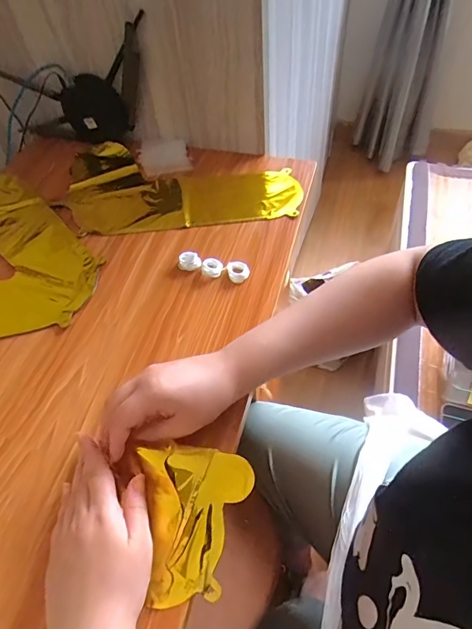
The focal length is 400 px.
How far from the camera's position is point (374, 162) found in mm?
2053

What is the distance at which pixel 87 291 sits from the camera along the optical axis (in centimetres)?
52.7

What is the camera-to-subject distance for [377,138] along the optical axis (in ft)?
6.077

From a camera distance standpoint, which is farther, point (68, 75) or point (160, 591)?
point (68, 75)

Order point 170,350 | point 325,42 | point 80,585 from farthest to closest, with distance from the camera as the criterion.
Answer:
point 325,42 → point 170,350 → point 80,585

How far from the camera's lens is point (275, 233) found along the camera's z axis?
567 millimetres

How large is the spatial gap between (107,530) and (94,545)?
0.013m

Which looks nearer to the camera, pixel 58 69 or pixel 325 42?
pixel 58 69

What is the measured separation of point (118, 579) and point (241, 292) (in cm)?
32.9

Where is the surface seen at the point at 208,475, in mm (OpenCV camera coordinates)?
(-24, 141, 346)

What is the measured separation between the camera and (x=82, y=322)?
49.7cm

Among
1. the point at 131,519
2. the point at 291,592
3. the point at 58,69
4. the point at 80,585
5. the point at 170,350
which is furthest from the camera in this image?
the point at 291,592

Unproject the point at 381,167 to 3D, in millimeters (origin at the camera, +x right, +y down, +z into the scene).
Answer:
(773, -782, 2100)

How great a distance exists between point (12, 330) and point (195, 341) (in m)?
0.236

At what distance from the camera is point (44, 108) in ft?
2.296

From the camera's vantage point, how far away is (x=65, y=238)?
58.6cm

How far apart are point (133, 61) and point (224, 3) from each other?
183 mm

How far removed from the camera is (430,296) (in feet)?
1.168

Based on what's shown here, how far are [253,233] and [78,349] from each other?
0.281 metres

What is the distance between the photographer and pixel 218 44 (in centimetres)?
56.3

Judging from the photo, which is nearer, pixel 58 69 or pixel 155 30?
pixel 155 30

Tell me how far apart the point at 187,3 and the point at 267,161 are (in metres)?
0.249

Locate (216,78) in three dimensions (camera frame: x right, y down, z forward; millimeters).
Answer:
(-30, -361, 607)
